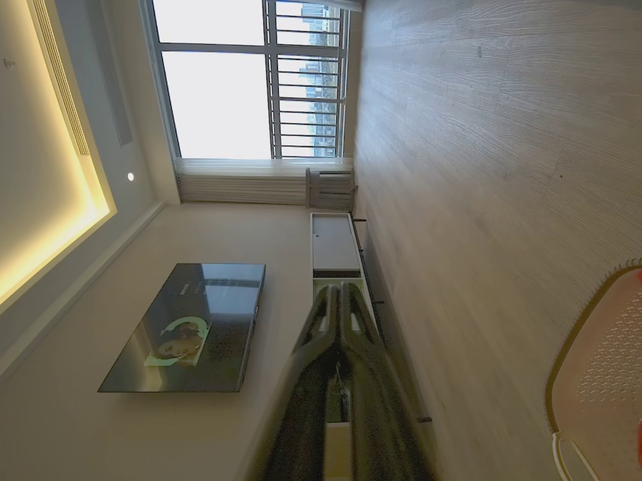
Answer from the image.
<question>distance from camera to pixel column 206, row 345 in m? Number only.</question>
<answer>2.06</answer>
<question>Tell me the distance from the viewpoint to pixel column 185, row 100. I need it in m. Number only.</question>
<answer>4.12</answer>
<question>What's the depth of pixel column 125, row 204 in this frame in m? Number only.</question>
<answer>3.78</answer>
